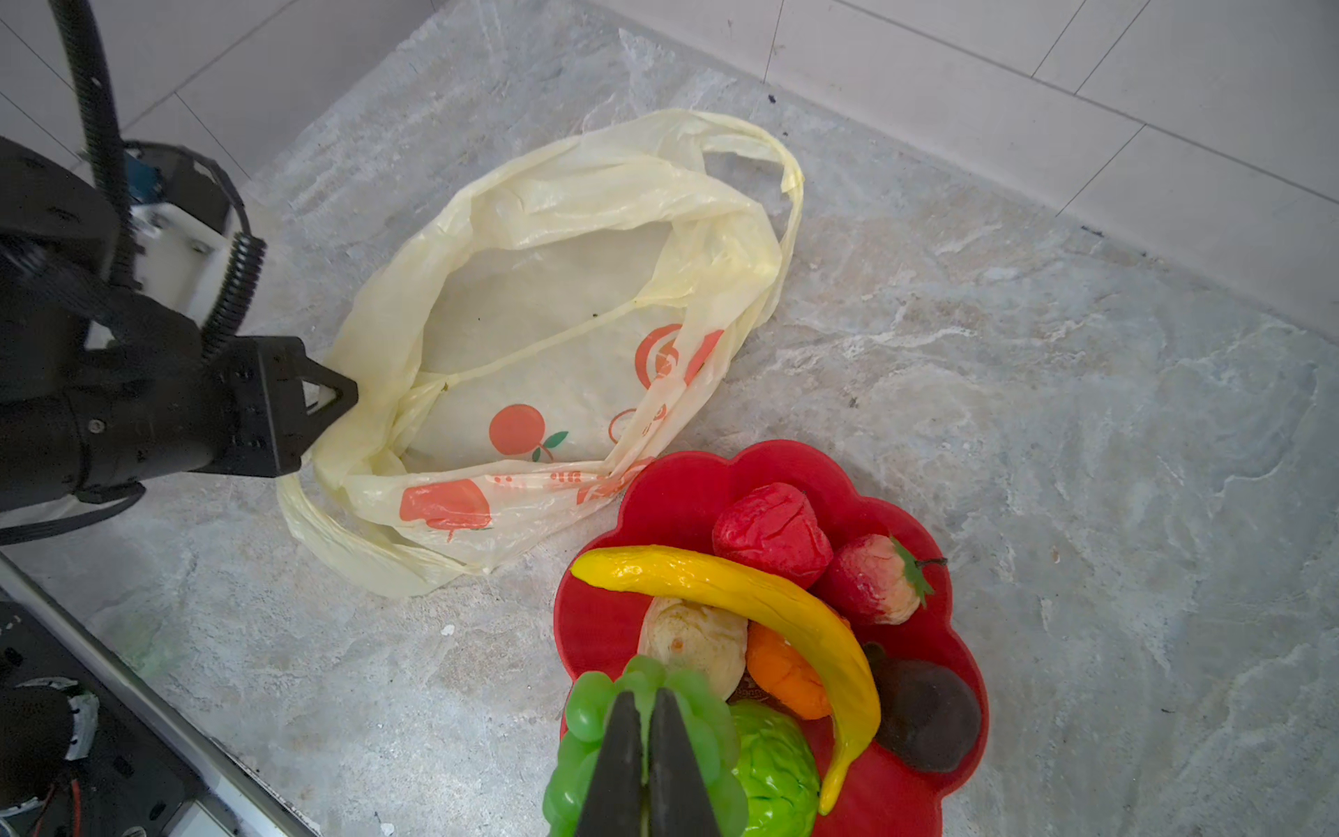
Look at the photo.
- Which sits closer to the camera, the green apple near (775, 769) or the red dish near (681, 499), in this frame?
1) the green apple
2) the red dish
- 1
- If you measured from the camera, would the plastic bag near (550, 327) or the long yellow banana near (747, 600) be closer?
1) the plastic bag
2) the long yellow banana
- 2
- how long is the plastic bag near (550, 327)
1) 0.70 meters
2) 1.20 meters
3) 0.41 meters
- 3
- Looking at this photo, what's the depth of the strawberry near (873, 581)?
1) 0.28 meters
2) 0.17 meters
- 1
